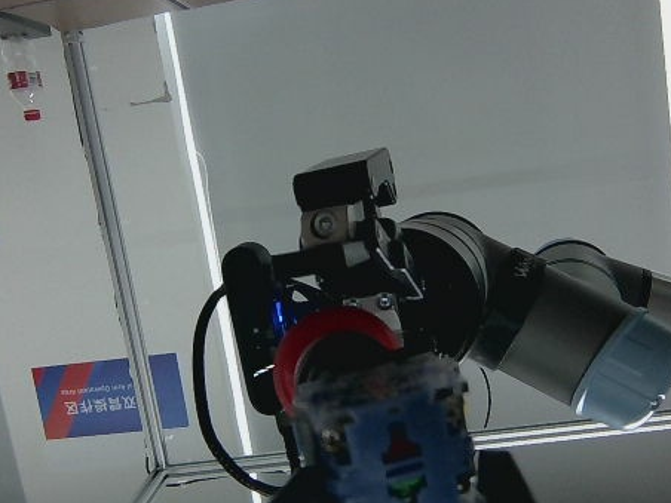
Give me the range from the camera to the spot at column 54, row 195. 2.560 m.
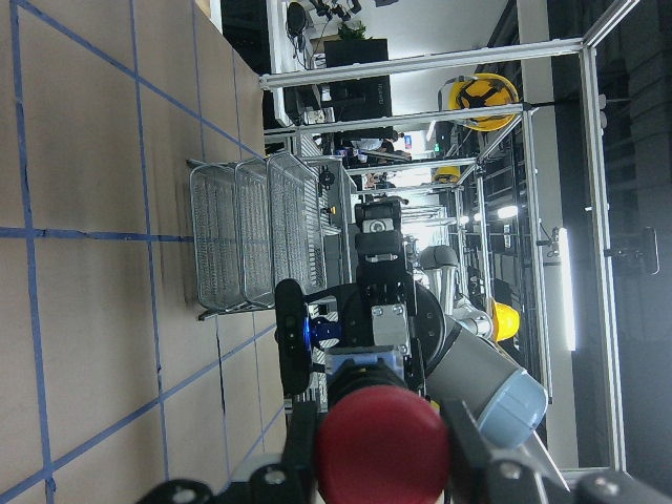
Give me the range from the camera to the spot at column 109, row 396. 0.601 m.
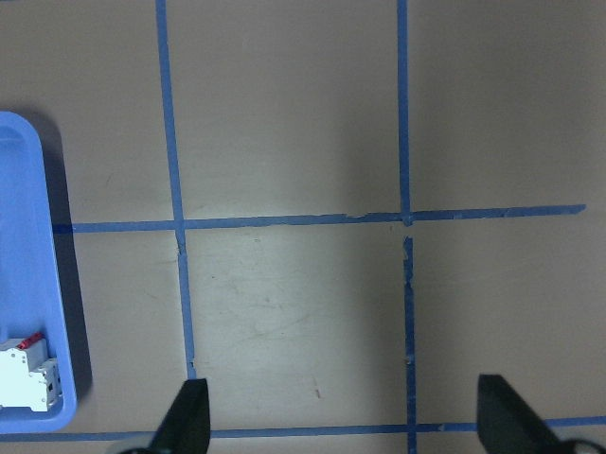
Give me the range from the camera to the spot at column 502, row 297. 0.469 m.
